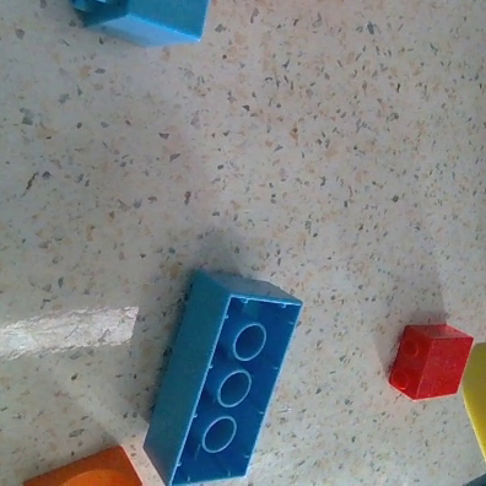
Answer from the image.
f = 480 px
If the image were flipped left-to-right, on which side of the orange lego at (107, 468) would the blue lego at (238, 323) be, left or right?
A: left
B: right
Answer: A
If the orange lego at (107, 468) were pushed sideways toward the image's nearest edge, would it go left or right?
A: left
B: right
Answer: A
